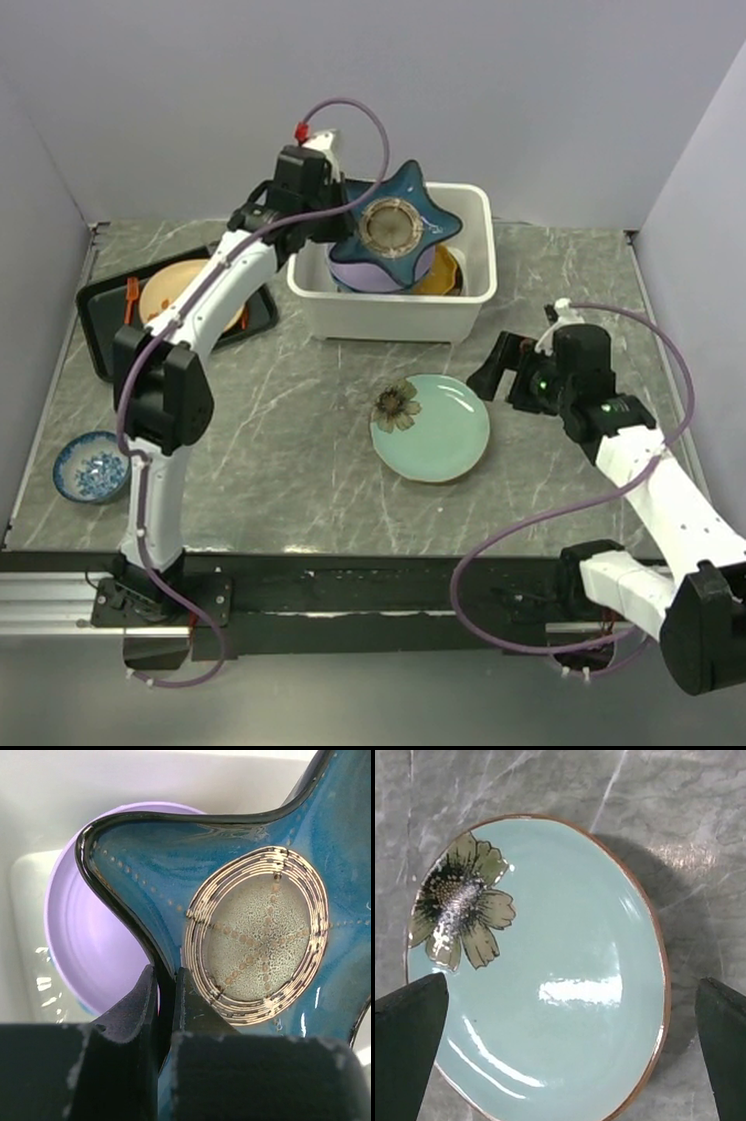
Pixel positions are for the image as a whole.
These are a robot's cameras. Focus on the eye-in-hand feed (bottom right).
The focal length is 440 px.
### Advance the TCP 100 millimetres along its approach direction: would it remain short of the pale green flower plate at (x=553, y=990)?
no

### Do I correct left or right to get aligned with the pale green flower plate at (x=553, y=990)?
left

